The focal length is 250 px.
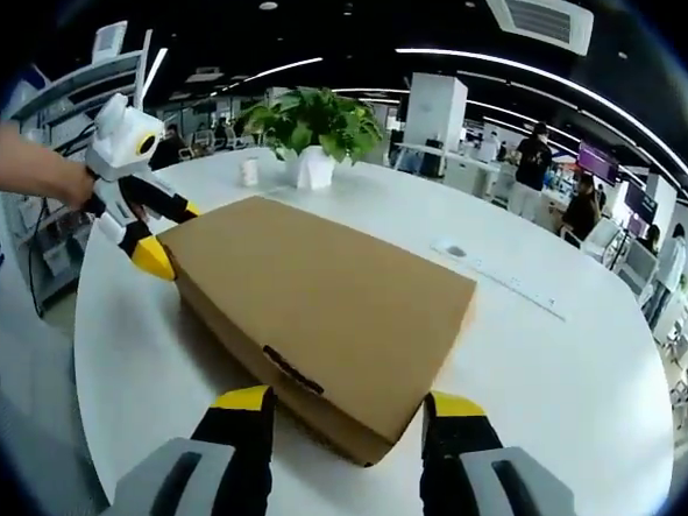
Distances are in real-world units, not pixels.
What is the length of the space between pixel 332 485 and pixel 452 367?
160 mm

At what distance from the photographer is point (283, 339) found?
0.386ft

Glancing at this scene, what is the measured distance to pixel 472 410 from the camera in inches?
2.91

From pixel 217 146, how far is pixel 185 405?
643.0cm

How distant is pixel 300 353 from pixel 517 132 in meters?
7.66

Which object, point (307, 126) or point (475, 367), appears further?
point (307, 126)

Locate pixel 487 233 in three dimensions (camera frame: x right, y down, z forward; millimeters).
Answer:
(359, -67, 544)

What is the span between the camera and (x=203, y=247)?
189 mm

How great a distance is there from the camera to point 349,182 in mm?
799

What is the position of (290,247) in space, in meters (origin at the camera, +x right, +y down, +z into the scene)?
(-0.043, -0.009, 0.196)

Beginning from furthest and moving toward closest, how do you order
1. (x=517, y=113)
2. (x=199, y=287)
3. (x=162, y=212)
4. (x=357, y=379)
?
(x=517, y=113) > (x=162, y=212) > (x=199, y=287) > (x=357, y=379)

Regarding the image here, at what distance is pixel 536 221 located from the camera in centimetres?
218.0

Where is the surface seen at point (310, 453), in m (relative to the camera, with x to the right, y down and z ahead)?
(-0.025, 0.142, 0.137)

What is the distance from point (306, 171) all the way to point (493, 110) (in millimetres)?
6920

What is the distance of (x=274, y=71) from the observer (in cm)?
490.5

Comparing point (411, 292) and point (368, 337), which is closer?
point (368, 337)

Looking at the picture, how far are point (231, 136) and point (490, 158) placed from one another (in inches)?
237.54

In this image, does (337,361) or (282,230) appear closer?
(337,361)

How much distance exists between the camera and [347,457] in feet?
0.45

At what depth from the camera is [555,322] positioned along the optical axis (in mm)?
275

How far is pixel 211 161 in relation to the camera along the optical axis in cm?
119.6

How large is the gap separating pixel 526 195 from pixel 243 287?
2870 millimetres

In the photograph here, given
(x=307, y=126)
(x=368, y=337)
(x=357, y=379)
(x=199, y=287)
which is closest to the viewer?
(x=357, y=379)
